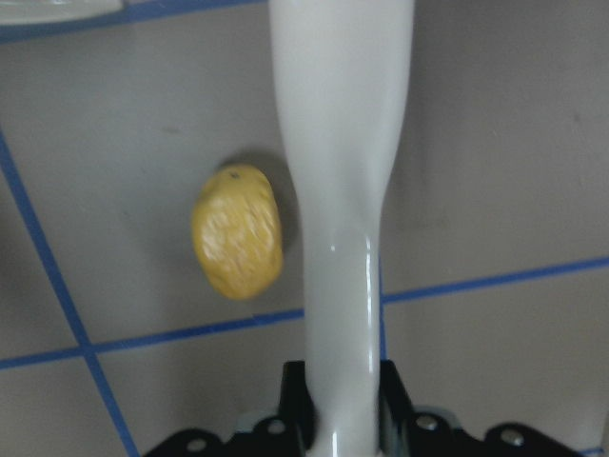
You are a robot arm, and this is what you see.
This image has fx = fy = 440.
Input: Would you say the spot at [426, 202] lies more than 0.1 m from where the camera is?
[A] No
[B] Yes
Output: [B]
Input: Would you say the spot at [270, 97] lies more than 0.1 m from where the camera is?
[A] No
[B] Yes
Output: [B]
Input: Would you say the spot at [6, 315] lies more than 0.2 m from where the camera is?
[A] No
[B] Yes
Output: [B]
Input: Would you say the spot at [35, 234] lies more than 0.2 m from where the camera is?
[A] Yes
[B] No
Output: [A]
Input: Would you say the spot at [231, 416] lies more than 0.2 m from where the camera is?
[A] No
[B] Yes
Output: [B]
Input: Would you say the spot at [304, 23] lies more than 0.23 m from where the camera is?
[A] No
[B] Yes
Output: [A]
